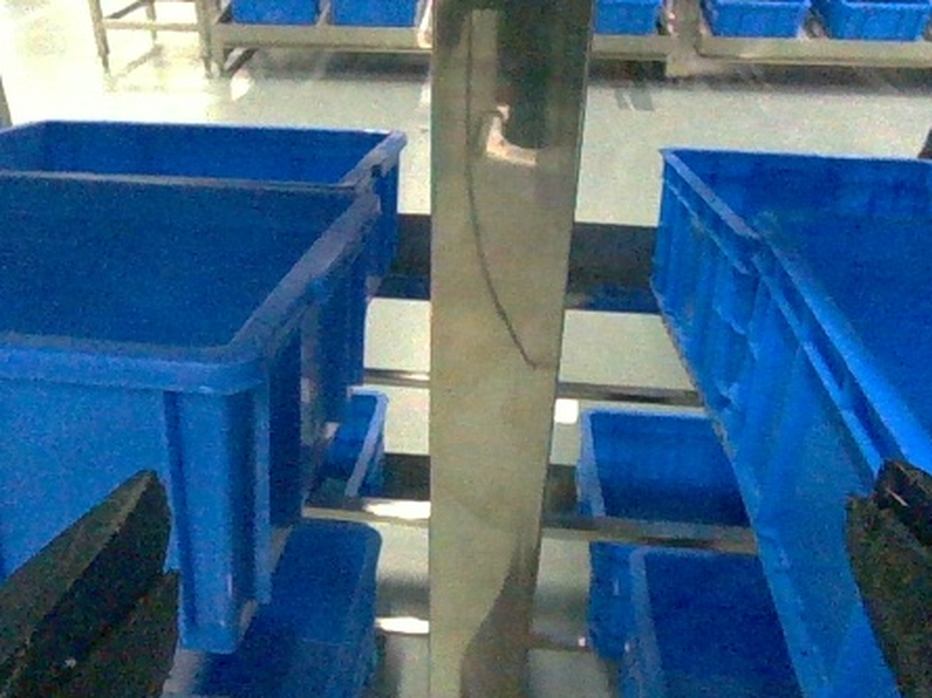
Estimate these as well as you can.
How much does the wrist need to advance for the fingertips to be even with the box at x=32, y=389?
9.2 in or so.
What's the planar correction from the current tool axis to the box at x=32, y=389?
You'd move 7.7 in to the left and 6.4 in down.
